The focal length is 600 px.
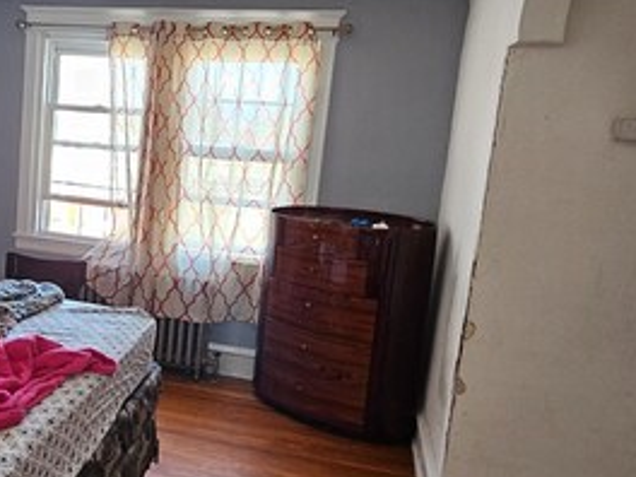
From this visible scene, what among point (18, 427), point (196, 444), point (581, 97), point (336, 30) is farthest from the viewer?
point (336, 30)

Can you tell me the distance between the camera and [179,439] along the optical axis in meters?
2.74

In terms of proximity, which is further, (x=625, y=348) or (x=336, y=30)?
(x=336, y=30)

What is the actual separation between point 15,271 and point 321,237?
189 centimetres

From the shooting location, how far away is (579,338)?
2341 mm

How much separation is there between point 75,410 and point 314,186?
7.70 feet

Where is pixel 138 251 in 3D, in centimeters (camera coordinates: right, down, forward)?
(-111, 8, 351)

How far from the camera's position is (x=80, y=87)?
361cm

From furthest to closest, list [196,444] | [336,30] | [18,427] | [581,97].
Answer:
[336,30] → [196,444] → [581,97] → [18,427]

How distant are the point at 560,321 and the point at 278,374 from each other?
55.1 inches

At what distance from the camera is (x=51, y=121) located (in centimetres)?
363

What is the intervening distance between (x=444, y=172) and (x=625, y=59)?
139cm

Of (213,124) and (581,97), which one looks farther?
(213,124)

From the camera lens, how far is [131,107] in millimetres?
3520

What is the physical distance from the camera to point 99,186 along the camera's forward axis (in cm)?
368

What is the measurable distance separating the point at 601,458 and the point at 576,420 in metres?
0.15

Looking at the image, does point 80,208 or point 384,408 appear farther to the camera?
point 80,208

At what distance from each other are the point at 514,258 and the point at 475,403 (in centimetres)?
53

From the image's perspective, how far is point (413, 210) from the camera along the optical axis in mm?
3659

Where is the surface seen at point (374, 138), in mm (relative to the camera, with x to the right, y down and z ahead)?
(251, -556, 3587)

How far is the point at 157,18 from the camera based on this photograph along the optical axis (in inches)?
135

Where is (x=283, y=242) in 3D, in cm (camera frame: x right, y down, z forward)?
(-22, 2, 314)

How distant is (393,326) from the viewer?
119 inches
